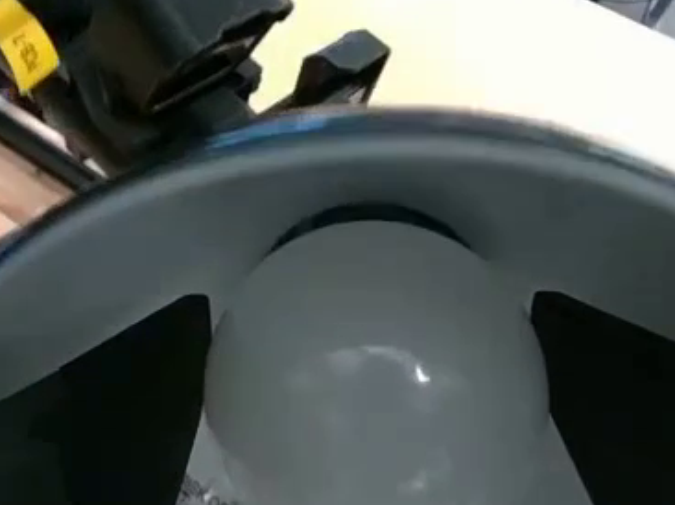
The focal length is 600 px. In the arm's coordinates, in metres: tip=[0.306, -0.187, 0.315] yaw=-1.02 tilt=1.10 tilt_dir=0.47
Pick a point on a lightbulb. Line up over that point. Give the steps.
Lightbulb: pixel (364, 380)
Going straight down, the gripper lands: below the picture
Gap right in the picture ≈ -0.005 m
Gap up in the picture ≈ -0.017 m (as if seen from straight overhead; perspective puts the point's pixel above the landing spot)
Picture right, in the arm's axes = (cos(yaw), sin(yaw)) = (cos(-1.02), sin(-1.02)) = (0.523, -0.852)
Picture up, in the arm's axes = (-sin(yaw), cos(yaw)) = (0.852, 0.523)
Move = gap right * picture right + gap up * picture up = -0.005 * (0.523, -0.852) + (-0.017) * (0.852, 0.523) = (-0.017, -0.005) m
Target = tip + move = (0.306, -0.187) + (-0.017, -0.005) = (0.289, -0.192) m
Length of the move = sqrt((-0.017)^2 + (-0.005)^2) = 0.018 m
Already lined up (within 0.02 m)? 0.018 < 0.02, so yes
